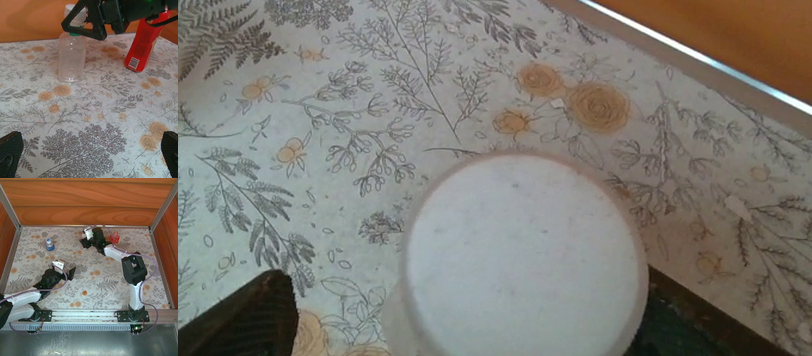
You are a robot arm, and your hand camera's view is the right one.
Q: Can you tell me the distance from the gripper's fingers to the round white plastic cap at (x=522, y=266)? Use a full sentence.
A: The distance separating the round white plastic cap at (x=522, y=266) from the fingertips is 2.9 centimeters.
